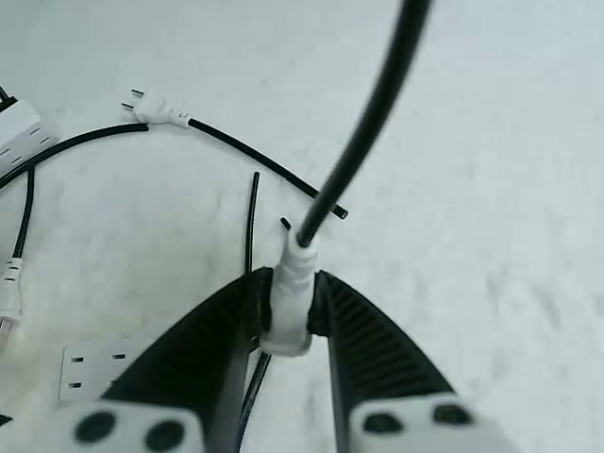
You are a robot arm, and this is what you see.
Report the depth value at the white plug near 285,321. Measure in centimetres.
12.7cm
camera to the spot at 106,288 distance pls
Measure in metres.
0.249m
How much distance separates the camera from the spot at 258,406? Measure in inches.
8.4in
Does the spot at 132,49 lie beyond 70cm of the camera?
no
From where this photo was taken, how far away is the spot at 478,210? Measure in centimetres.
23.8cm
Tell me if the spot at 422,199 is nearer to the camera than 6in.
no
